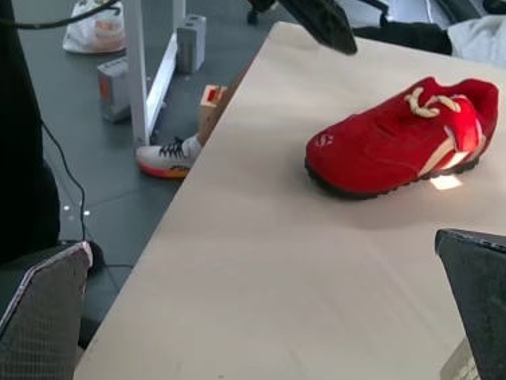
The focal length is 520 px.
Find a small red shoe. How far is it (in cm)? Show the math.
Pixel: (428, 132)
Edges: (305, 164), (497, 110)
Apparent size = sqrt((497 - 305)^2 + (164 - 110)^2) = 199 px
Physical size: about 15.6 cm
Distance = focal length * physical size / apparent size = 520 * 15.6 / 199 = 40.8 cm
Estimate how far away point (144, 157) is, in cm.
149.6
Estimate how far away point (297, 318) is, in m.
0.327
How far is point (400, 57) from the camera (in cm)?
55.9
